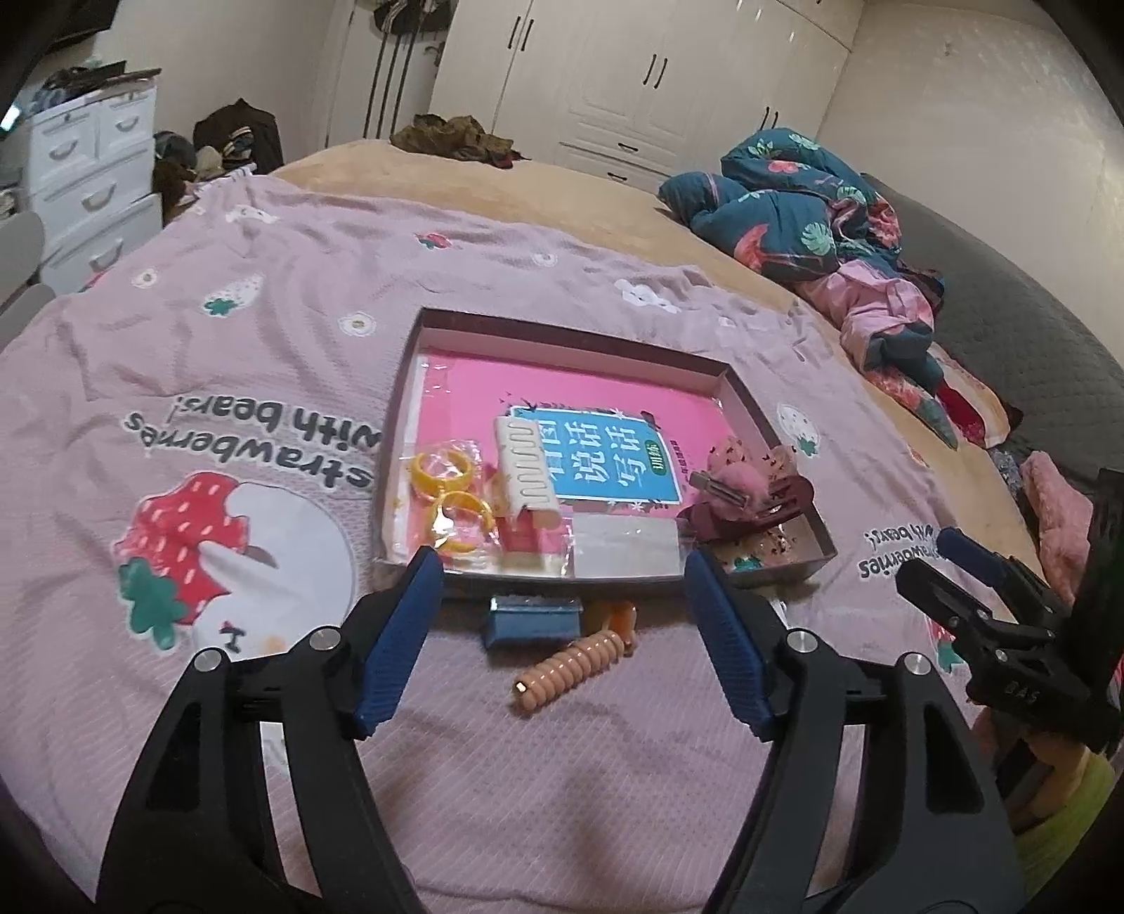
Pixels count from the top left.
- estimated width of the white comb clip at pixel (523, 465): 0.028 metres.
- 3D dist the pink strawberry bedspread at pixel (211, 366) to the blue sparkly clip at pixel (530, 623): 0.300 metres.
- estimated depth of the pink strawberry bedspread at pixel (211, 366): 0.249 metres.
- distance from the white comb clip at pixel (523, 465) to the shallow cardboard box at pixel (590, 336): 0.177 metres.
